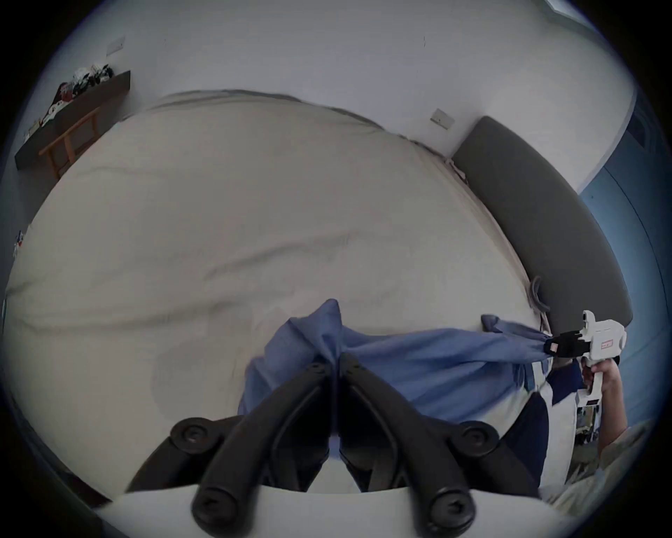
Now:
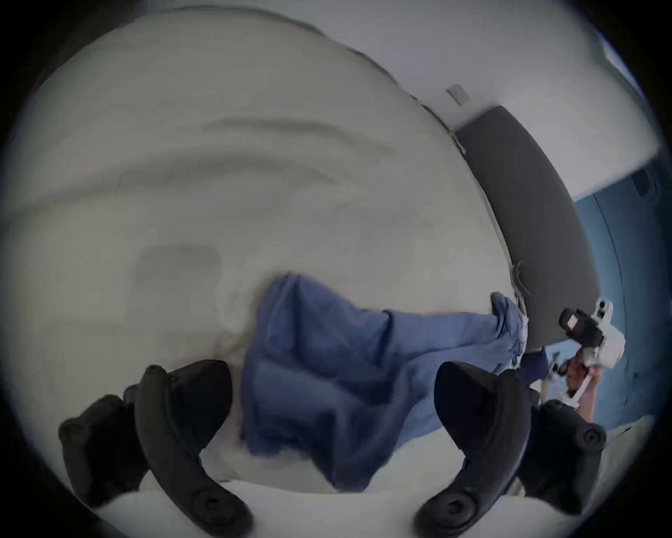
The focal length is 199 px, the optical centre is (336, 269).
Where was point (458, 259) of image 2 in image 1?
[411, 324]
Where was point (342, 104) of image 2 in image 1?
[303, 217]
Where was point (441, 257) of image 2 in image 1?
[384, 330]
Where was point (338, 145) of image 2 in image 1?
[292, 269]
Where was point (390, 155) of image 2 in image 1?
[342, 253]
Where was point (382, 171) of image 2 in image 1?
[329, 275]
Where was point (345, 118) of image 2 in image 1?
[302, 235]
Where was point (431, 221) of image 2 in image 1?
[378, 301]
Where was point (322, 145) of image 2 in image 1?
[280, 275]
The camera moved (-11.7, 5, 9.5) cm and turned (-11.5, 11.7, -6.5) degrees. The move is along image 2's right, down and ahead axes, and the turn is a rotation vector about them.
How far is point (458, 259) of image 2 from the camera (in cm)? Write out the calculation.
Match in image 1: (411, 324)
Lens distortion: too large to triangulate
Estimated depth ≈ 24.2 cm
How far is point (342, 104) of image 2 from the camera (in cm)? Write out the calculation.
Match in image 1: (303, 217)
Lens distortion: too large to triangulate
Estimated depth ≈ 20.4 cm
